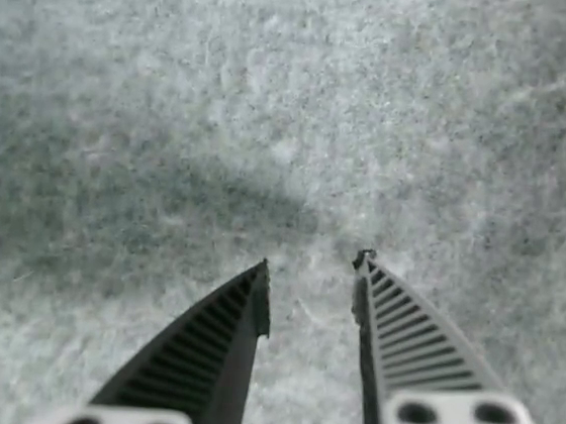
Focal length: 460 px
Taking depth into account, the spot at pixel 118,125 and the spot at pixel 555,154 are 14.7 cm apart.
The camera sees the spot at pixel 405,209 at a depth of 15.1 cm.
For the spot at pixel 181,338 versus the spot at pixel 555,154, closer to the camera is the spot at pixel 181,338.
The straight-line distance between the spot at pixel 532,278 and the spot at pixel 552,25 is 9.0 cm.
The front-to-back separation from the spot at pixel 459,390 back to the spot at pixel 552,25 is 8.3 cm.
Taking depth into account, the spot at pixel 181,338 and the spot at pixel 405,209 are 8.6 cm apart.
